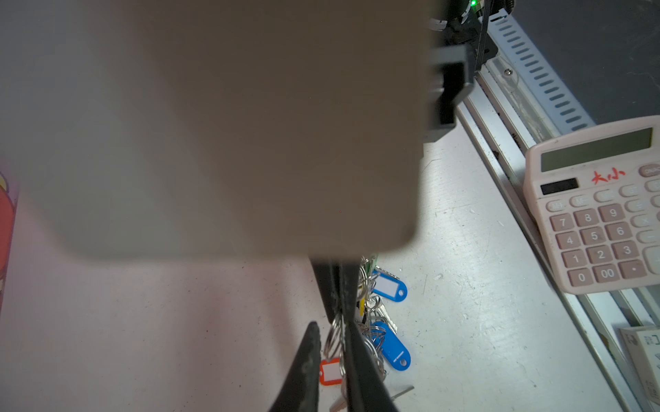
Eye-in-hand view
### Which sideways direction, as seen in the image, moves the gripper toward the blue tag at (391, 347)?
right

### Which way — left or right — should the gripper slide to avoid the pink calculator at (600, 210)?
left

### For the pink calculator at (600, 210), the stationary target, which direction must the red tag at (330, 373) be moved horizontally in the image?
right

### Down or up in the picture: which way must the blue tag at (391, 347) go to end up at the pink calculator at (600, 210)?
up

